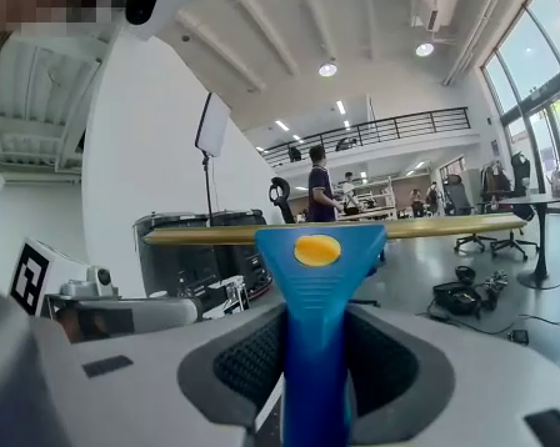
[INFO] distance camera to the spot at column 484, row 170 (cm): 320.7
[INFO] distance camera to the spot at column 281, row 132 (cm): 709.6
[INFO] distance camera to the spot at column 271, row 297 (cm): 216.0
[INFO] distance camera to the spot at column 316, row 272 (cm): 11.2
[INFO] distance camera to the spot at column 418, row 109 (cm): 450.3
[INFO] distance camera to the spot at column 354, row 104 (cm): 600.7
